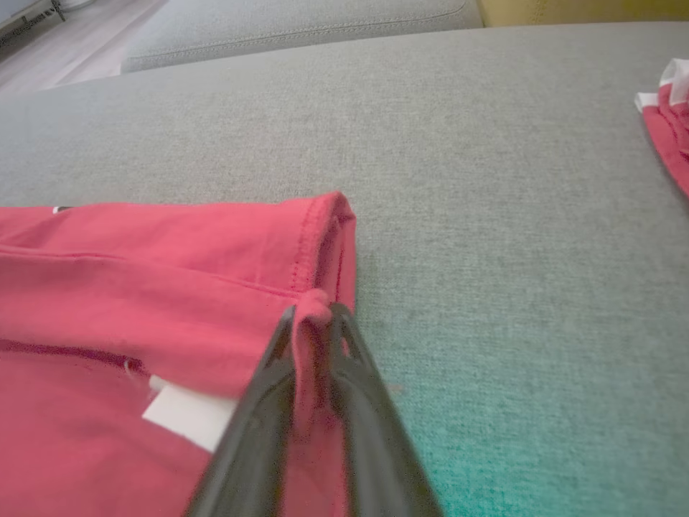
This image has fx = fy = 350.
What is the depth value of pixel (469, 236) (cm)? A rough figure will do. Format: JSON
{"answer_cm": 15}
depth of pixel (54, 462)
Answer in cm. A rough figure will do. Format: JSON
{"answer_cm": 10}
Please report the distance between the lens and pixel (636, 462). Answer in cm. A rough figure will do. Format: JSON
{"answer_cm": 10}
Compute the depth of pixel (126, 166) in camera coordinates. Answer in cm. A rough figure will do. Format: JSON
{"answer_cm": 21}
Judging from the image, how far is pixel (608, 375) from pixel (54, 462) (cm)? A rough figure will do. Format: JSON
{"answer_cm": 18}
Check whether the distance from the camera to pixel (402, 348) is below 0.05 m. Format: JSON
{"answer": false}
